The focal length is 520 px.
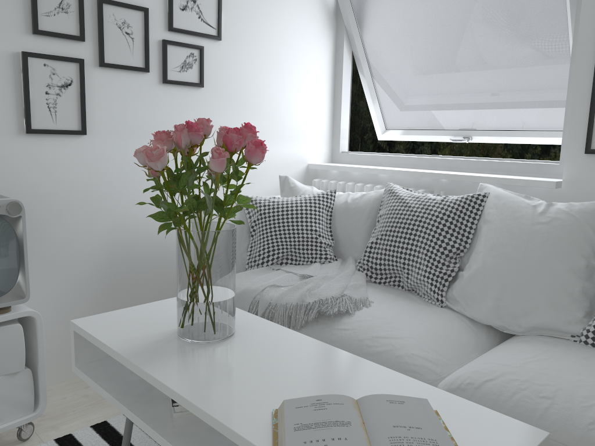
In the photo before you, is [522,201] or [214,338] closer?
[214,338]

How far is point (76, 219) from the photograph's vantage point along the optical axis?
7.16ft

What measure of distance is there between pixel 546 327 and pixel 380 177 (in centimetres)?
134

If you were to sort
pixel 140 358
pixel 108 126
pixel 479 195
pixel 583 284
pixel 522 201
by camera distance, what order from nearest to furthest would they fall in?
pixel 140 358 → pixel 583 284 → pixel 522 201 → pixel 479 195 → pixel 108 126

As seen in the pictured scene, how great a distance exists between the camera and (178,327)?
1.41 m

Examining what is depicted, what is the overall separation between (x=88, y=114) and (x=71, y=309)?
0.84 metres

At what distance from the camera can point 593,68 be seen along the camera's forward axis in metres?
2.05

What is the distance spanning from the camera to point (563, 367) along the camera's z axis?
142 centimetres

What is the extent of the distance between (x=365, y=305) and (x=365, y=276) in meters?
0.33

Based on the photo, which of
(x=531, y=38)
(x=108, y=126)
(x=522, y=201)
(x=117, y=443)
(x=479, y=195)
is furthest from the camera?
(x=531, y=38)

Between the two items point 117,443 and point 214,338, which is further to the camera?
point 117,443

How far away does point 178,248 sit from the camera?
4.50 ft

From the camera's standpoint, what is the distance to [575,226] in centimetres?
174

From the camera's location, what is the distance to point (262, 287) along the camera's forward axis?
80.0 inches

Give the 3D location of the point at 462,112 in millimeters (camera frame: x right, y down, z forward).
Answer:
(950, -632, 2960)

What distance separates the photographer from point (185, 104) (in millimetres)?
2477

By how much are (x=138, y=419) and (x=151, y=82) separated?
1577 mm

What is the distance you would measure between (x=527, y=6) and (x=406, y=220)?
3.93ft

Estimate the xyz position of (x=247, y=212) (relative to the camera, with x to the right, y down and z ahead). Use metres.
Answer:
(-0.24, -0.05, 2.46)

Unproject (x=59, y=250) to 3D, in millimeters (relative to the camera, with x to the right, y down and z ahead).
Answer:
(-993, 115, 2150)

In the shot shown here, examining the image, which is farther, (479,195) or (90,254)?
(90,254)

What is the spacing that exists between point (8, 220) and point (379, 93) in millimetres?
2315

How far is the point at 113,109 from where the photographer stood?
7.32ft
